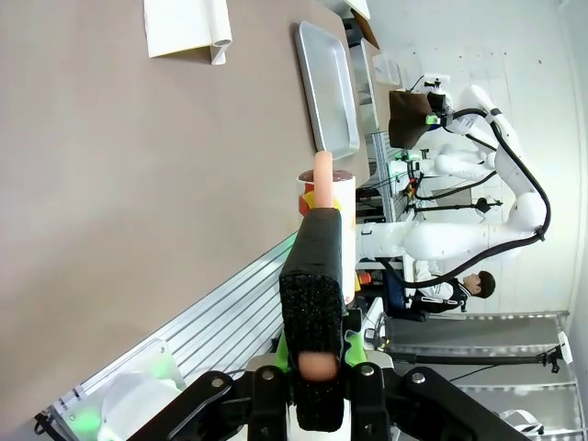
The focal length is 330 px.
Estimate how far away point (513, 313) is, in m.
3.611
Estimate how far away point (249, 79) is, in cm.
56.7
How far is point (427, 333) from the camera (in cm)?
396.5
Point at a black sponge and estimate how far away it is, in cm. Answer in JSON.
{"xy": [313, 305], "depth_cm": 9.9}
